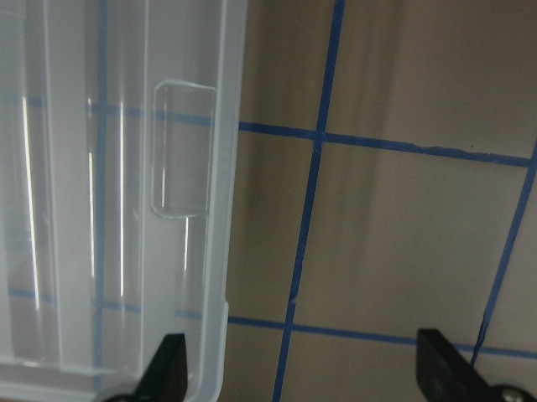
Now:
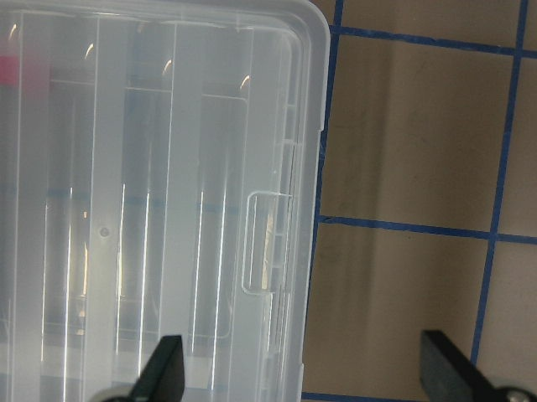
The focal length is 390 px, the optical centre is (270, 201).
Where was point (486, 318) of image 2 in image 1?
[311, 232]
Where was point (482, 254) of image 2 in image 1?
[307, 157]
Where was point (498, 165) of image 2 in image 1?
[327, 45]
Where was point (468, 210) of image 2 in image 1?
[288, 103]
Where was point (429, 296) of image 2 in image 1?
[244, 205]
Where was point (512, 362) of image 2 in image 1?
[342, 281]
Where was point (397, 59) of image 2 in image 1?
out of view
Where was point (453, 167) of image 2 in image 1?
[268, 46]
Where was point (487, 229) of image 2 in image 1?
[313, 128]
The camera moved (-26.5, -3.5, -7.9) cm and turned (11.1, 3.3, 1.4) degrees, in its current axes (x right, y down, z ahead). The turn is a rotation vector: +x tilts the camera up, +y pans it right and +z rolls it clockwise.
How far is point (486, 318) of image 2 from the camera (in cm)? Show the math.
In image 1: (311, 232)
Lens distortion: small
Corrected for the turn = (311, 232) rotated by (-11.1, -3.3, -1.4) degrees = (291, 309)
Parallax in x = 291 - 486 = -195 px
Pixels from centre = 291 - 270 = 21 px
Depth = (focal length * move right - pixels from centre * move ahead) / parallax = (390 * (-26.5) - 21 * (-7.9)) / (-195) = (-10335 - (-165.9)) / (-195) = -10169.1 / (-195) = 52.1 cm
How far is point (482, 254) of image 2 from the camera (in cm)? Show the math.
In image 1: (307, 157)
Lens distortion: small
Corrected for the turn = (307, 157) rotated by (-11.1, -3.3, -1.4) degrees = (284, 232)
Parallax in x = 284 - 482 = -198 px
Pixels from centre = 284 - 270 = 14 px
Depth = (focal length * move right - pixels from centre * move ahead) / parallax = (390 * (-26.5) - 14 * (-7.9)) / (-198) = (-10335 - (-110.6)) / (-198) = -10224.4 / (-198) = 51.6 cm
